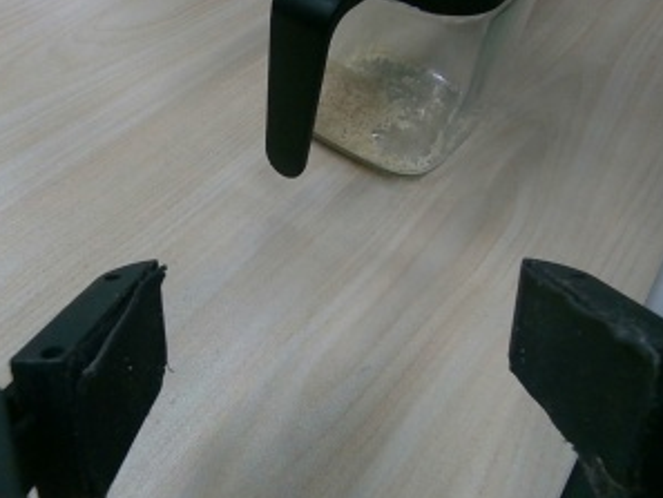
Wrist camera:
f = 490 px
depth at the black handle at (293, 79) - 0.13 meters
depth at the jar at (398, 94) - 0.22 meters
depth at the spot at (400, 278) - 0.16 meters
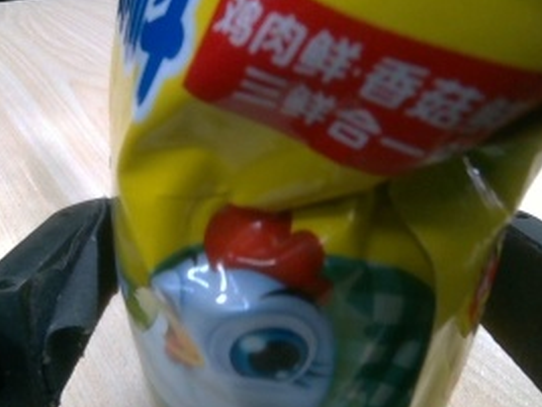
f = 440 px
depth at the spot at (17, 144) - 0.24 meters
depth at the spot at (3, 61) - 0.34 meters
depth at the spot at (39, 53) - 0.36 meters
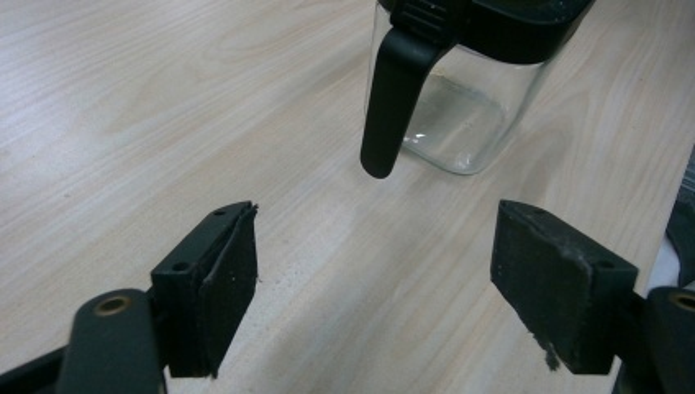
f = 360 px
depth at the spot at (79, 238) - 0.15 meters
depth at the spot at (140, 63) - 0.22 meters
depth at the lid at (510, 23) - 0.11 meters
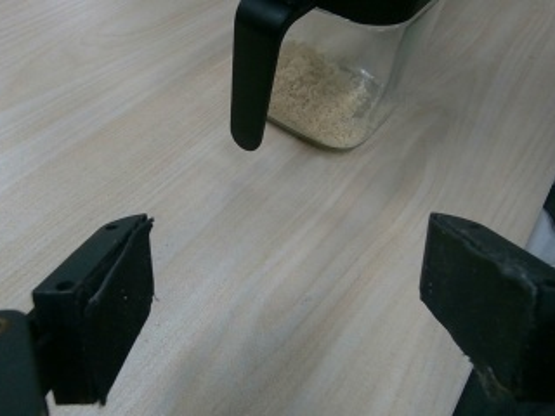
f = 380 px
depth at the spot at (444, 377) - 0.13 meters
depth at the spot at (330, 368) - 0.13 meters
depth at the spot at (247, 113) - 0.15 meters
